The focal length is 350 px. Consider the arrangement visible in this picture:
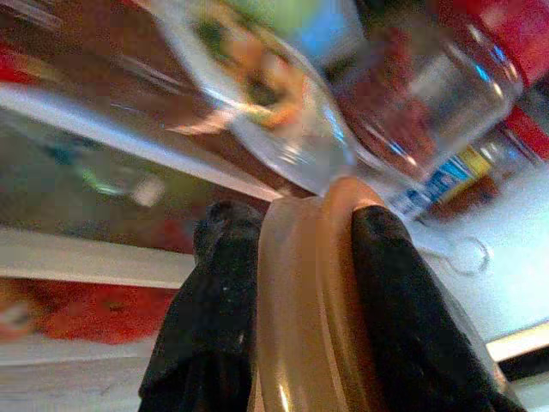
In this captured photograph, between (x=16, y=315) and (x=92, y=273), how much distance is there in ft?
0.62

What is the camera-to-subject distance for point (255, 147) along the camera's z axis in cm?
19.3

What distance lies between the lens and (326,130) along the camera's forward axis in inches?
8.62

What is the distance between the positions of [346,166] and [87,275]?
0.21 metres

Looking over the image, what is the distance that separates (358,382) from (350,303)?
15mm

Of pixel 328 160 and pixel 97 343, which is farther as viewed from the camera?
pixel 97 343

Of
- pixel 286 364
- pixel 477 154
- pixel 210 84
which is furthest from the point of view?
pixel 477 154

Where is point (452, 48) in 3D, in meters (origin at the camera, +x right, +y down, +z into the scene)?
(0.124, -0.111, 0.243)

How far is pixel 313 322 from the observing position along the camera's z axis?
6.6cm

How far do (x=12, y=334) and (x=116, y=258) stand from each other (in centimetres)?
20.2

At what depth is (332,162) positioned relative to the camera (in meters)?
0.23

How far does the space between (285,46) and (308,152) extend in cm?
6.7

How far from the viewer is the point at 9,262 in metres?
0.23

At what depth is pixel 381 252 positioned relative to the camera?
0.07 meters

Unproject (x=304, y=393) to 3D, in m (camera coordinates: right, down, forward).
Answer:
(0.005, 0.033, 0.061)

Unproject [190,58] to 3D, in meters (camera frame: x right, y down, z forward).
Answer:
(-0.041, -0.070, 0.165)

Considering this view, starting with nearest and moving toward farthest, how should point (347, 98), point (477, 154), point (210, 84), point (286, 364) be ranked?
point (286, 364)
point (210, 84)
point (347, 98)
point (477, 154)

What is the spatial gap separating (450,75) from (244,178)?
167 millimetres

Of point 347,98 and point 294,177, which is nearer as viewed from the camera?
point 294,177

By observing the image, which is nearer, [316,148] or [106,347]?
[316,148]

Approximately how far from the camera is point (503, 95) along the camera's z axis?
0.26m

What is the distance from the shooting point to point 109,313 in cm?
42.5

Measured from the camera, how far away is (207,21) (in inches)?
6.96
